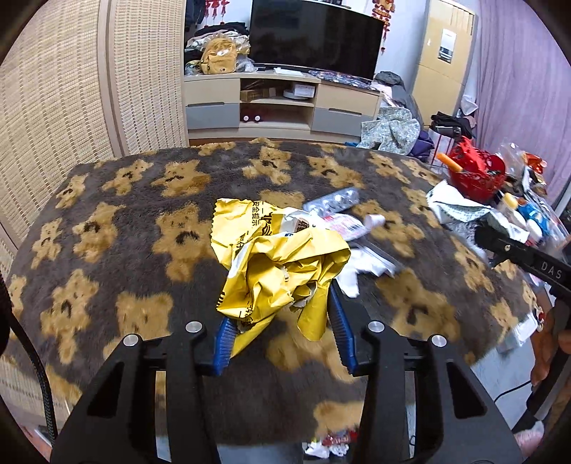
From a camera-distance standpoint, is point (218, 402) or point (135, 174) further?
point (135, 174)

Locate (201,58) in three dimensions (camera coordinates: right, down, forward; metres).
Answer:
(-0.599, -1.209, 1.106)

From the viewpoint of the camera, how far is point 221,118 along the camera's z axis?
1.321 meters

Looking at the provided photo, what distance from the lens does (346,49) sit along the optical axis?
130.4cm

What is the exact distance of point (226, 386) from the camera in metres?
0.158

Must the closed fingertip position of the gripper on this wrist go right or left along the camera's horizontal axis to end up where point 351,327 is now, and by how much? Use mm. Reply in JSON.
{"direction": "right", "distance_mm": 24}

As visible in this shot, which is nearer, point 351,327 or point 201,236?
point 351,327

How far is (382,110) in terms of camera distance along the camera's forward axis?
142.5 cm

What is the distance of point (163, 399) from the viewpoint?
0.440 feet

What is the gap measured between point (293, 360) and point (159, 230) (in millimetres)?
241

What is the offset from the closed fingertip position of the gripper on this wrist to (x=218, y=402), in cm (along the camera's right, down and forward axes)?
(-6.1, 12.1, 1.5)

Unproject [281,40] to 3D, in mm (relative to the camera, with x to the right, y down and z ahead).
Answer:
(-42, -1450, 1221)

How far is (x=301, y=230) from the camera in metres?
0.109

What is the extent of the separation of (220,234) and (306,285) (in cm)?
5.1

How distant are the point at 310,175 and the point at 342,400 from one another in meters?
0.364

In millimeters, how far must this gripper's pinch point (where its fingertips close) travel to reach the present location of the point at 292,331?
101

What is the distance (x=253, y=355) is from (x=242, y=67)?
1.581 metres

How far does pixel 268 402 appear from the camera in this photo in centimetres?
15.2

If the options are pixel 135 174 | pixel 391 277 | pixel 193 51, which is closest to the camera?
pixel 391 277

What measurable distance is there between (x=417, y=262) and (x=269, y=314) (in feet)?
0.923

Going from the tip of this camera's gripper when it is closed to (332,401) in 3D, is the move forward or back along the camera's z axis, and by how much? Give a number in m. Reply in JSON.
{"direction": "forward", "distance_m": 0.025}

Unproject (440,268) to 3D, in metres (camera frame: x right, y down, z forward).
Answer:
(0.241, 0.060, 0.278)

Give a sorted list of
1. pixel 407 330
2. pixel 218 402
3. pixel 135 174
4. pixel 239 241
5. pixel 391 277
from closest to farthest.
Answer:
pixel 239 241 < pixel 218 402 < pixel 407 330 < pixel 391 277 < pixel 135 174

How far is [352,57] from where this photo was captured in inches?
53.25

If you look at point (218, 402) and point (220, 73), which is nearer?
point (218, 402)

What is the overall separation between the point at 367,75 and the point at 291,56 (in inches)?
26.94

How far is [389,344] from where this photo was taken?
0.061m
